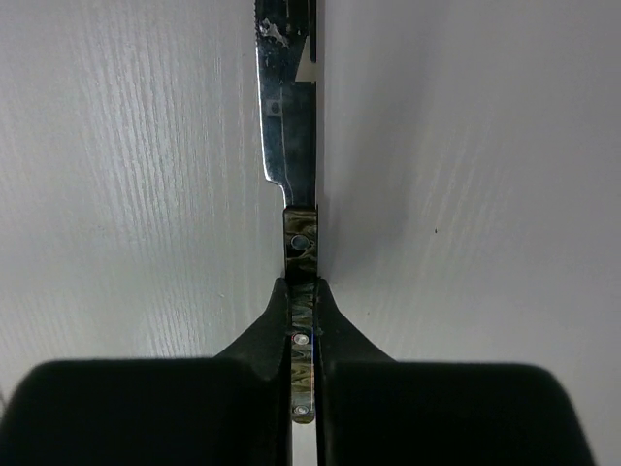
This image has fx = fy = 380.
**what is distance between the surface at (256, 171) and the surface at (551, 290)
No need to be exact.**
0.13 metres

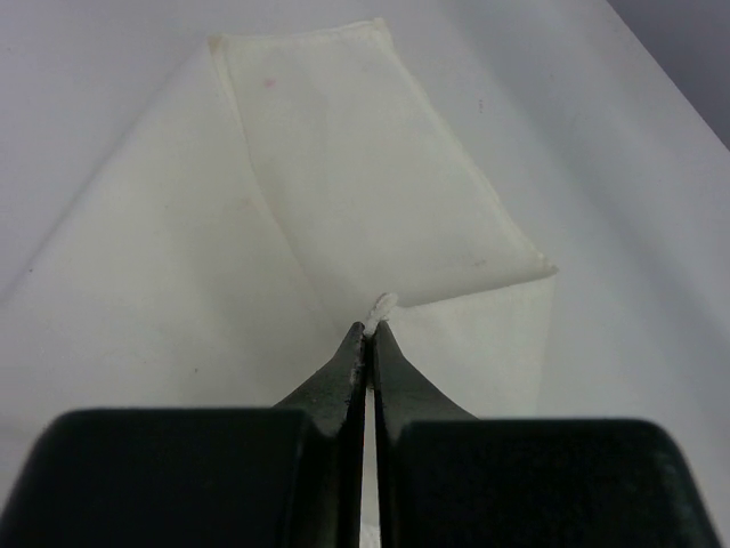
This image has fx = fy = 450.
**what is distance between the surface at (180, 355) and the surface at (402, 18)
No need to be exact.**
0.32 metres

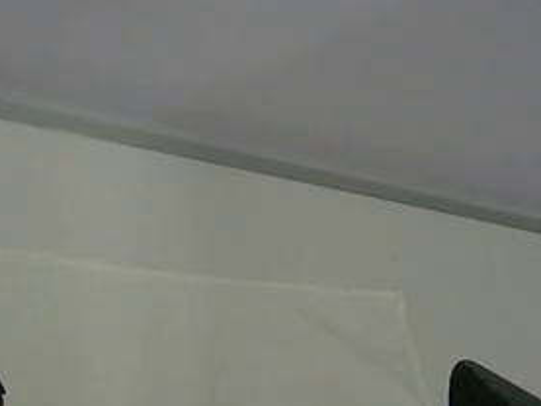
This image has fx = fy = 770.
**what is distance between the surface at (481, 149) and the surface at (297, 231)
No need to be exact.**
0.25 metres

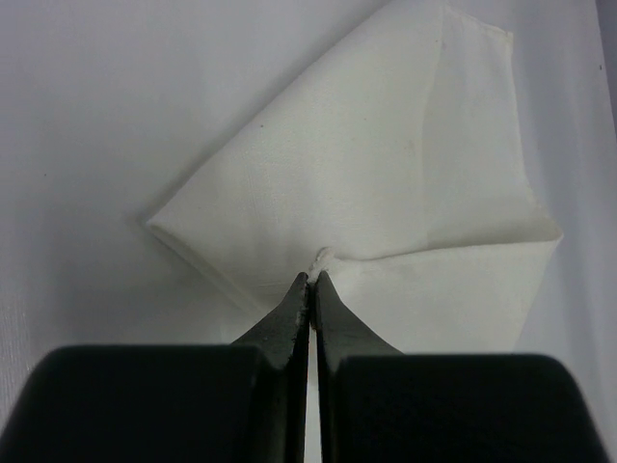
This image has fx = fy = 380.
**what is distance between the surface at (592, 183) and the surface at (468, 135)
No need to be exact.**
0.29 metres

